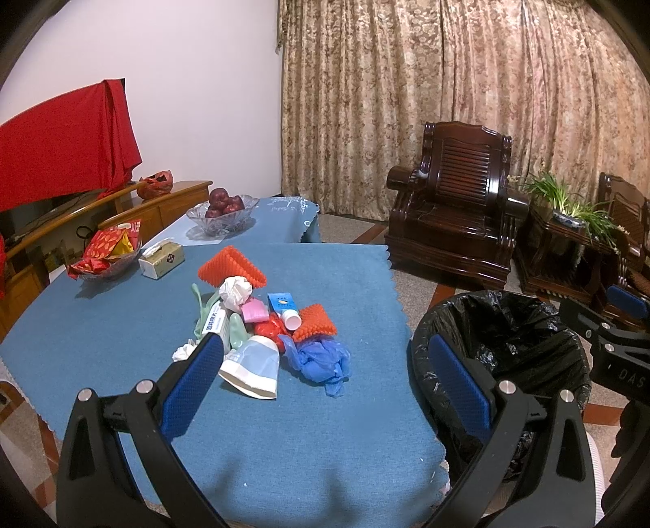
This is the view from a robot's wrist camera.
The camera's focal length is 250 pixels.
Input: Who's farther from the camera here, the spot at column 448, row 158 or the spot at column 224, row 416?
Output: The spot at column 448, row 158.
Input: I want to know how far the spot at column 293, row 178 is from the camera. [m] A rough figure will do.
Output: Approx. 2.64 m.
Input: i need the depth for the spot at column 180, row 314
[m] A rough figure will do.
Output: Approx. 0.45 m.
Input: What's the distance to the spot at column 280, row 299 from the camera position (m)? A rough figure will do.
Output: Approx. 0.47 m.
